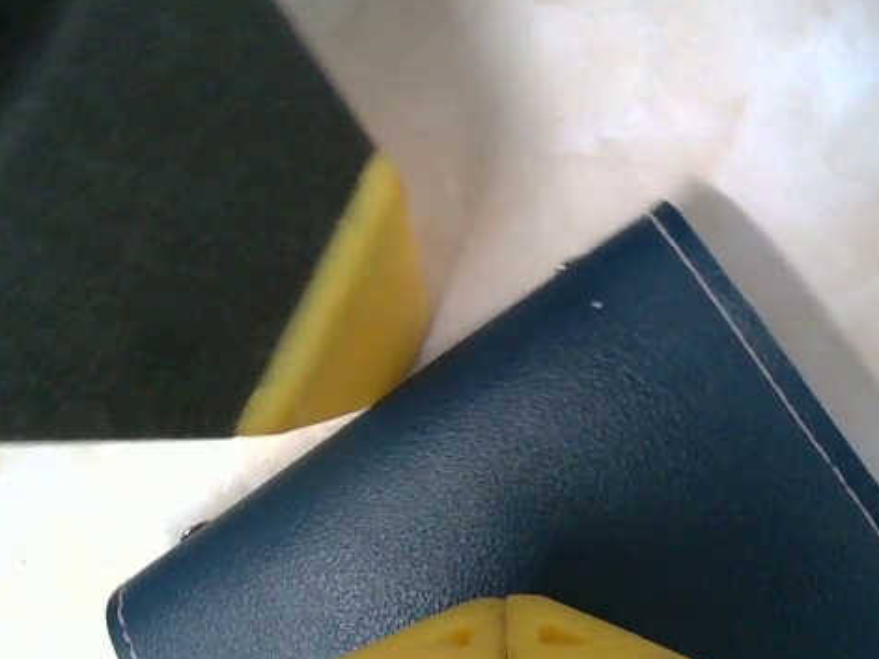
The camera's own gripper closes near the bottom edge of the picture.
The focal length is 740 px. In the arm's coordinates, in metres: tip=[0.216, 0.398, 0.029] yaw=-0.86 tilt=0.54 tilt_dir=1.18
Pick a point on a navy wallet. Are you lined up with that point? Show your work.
Navy wallet: at (622, 454)
Where the gripper would land: (542, 590)
Gap right in the image ~ 0.014 m
Gap up in the image ~ 0.022 m
Image right, in the arm's axes = (cos(yaw), sin(yaw)) = (cos(-0.86), sin(-0.86)) = (0.652, -0.758)
Image up, in the arm's axes = (-sin(yaw), cos(yaw)) = (0.758, 0.652)
Move = gap right * image right + gap up * image up = 0.014 * (0.652, -0.758) + 0.022 * (0.758, 0.652) = (0.026, 0.004) m
New position = tip + move = (0.216, 0.398) + (0.026, 0.004) = (0.242, 0.402) m
Length of the move = sqrt(0.026**2 + 0.004**2) = 0.026 m
Lined up (within 0.02 m)? 0.026 >= 0.02, so no
